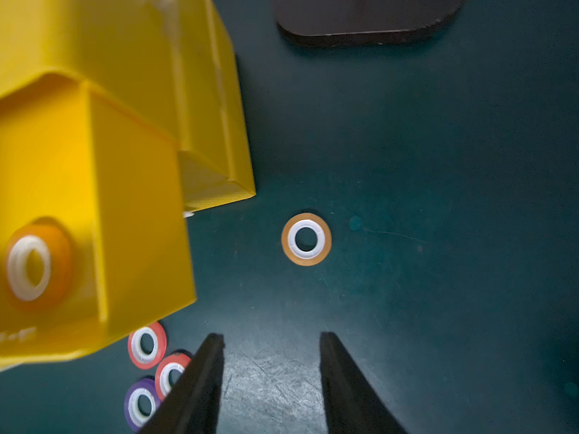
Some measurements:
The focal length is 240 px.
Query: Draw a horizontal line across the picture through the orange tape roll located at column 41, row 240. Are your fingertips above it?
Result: No
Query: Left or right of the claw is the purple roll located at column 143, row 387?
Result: Left
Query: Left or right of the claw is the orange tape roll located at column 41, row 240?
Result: Left
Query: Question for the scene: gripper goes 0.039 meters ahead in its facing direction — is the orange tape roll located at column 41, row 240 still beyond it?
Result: Yes
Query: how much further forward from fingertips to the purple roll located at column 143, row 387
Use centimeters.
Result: 11.3 centimeters
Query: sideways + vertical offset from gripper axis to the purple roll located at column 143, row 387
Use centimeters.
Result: 14.9 centimeters to the left, 22.4 centimeters down
